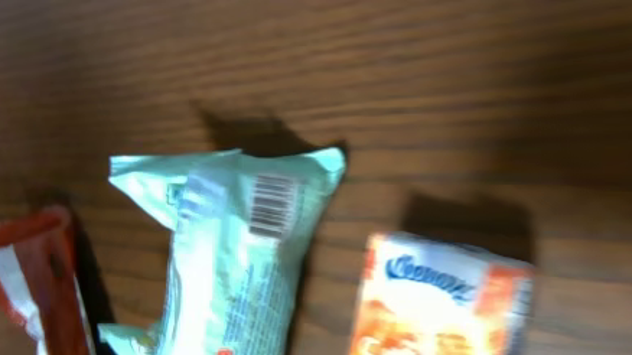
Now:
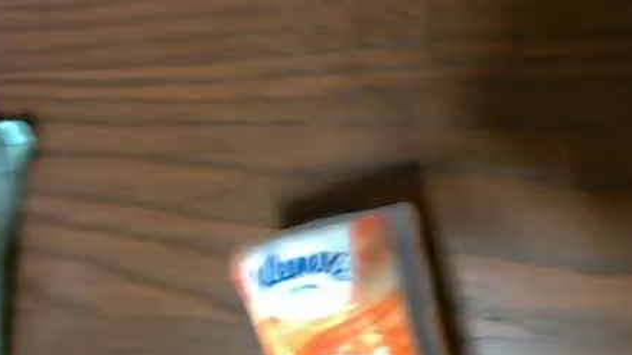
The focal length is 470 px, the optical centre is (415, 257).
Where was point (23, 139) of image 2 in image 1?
[340, 165]
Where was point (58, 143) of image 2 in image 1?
[371, 168]
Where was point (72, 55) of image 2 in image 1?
[398, 85]
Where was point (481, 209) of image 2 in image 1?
out of view
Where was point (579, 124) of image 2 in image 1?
out of view
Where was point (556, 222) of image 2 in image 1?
out of view
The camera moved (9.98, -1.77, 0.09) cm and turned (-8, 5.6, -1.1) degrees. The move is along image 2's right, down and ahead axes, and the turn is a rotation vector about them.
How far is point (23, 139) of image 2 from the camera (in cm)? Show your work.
Same point in image 1: (340, 165)
Lens distortion: small
Without the rotation = (340, 165) rotated by (8, -5.6, 1.1) degrees = (291, 90)
Shift in x = 291 - 23 = 268 px
Pixels from centre = 291 - 415 = -124 px
Depth = (focal length · move right - pixels from centre · move ahead) / shift = (470 · 9.98 - (-124) · 0.09) / 268 = (4690.6 - (-11.16)) / 268 = 4701.76 / 268 = 17.5 cm
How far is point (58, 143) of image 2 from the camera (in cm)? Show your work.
Same point in image 1: (371, 168)
Lens distortion: small
Without the rotation = (371, 168) rotated by (8, -5.6, 1.1) degrees = (324, 94)
Shift in x = 324 - 58 = 266 px
Pixels from centre = 324 - 415 = -91 px
Depth = (focal length · move right - pixels from centre · move ahead) / shift = (470 · 9.98 - (-91) · 0.09) / 266 = (4690.6 - (-8.19)) / 266 = 4698.79 / 266 = 17.7 cm
